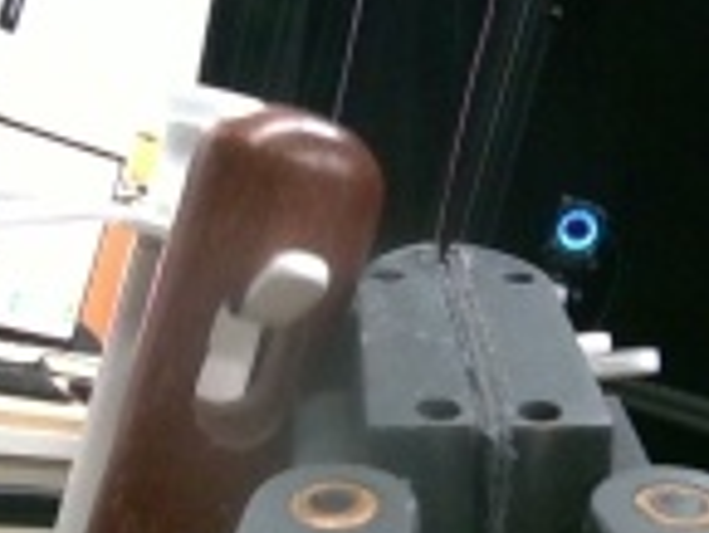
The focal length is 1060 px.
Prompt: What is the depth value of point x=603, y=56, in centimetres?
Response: 152.0 centimetres.

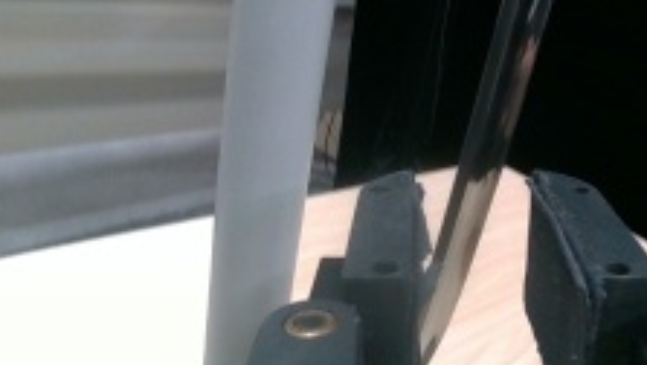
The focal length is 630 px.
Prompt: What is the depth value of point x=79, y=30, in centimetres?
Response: 138.6 centimetres.

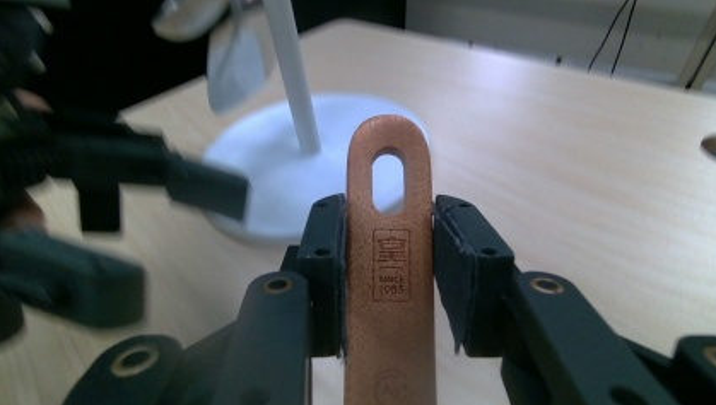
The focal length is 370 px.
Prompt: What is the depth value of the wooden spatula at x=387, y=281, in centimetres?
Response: 8.9 centimetres.

